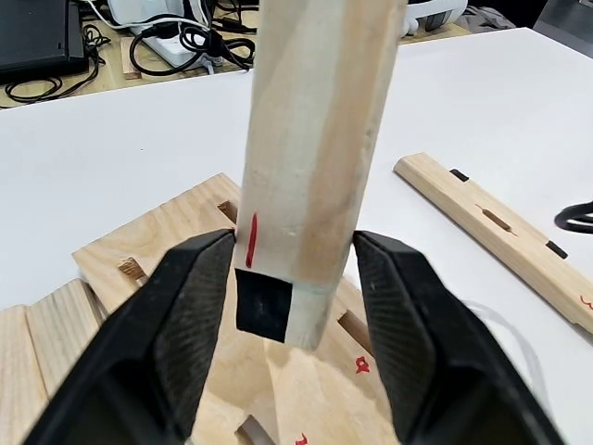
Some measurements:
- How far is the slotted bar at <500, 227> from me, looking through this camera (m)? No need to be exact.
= 0.27
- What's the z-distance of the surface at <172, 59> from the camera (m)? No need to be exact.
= 0.43
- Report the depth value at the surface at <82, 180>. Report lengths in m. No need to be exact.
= 0.28
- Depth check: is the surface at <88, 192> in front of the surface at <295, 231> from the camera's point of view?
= no
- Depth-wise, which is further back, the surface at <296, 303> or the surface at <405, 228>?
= surface at <405, 228>
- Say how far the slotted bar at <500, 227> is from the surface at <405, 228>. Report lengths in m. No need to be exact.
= 0.08
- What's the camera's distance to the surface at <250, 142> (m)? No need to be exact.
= 0.10
